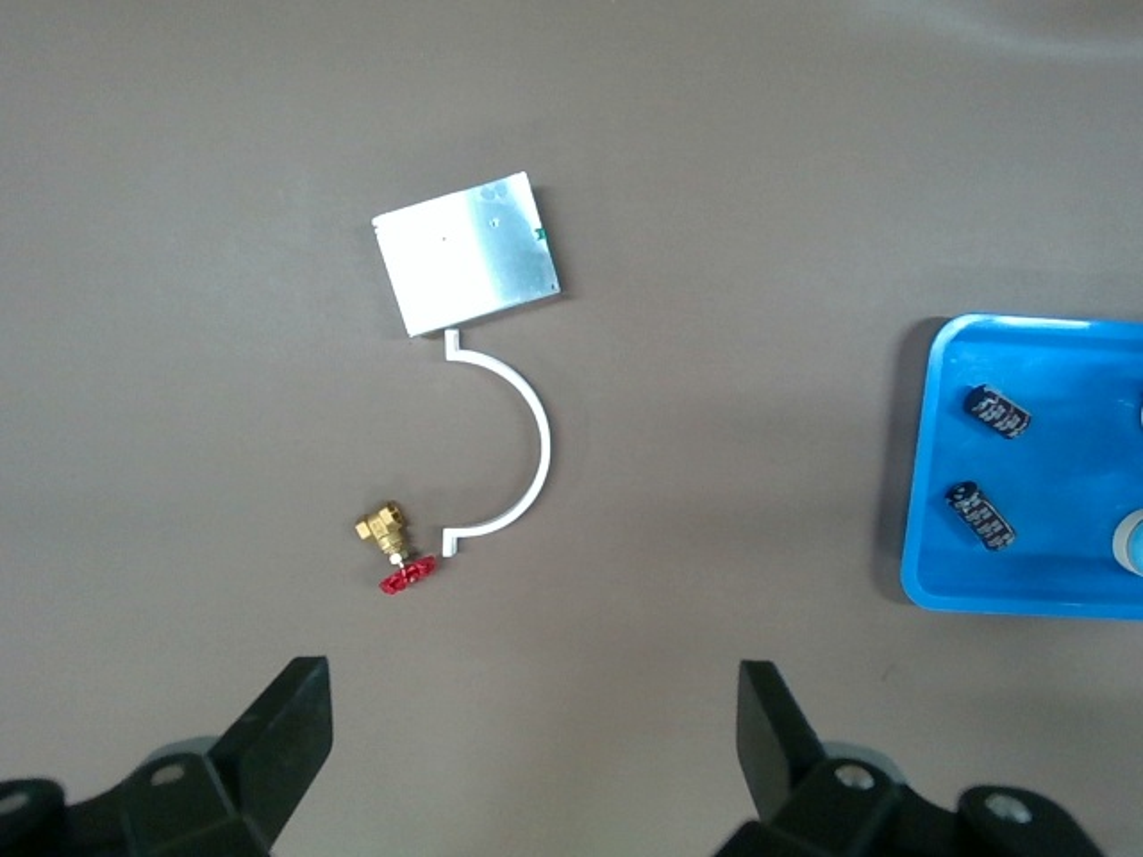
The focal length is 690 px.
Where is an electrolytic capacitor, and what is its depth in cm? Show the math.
Location: (967, 499)
Endpoints: (955, 486), (1007, 545)
Apparent size = sqrt((1007 - 955)^2 + (545 - 486)^2) = 79 px
Real size: about 7.0 cm
Depth = focal length * real size / apparent size = 690 * 7.0 / 79 = 61.1 cm
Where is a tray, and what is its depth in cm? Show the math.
Location: (1065, 481)
Endpoints: (1021, 612), (1033, 318)
Apparent size = sqrt((1033 - 1021)^2 + (612 - 318)^2) = 294 px
Real size: about 26.1 cm
Depth = focal length * real size / apparent size = 690 * 26.1 / 294 = 61.3 cm
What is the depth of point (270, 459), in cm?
61.5
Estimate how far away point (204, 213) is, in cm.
58.4
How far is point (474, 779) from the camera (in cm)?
66.2
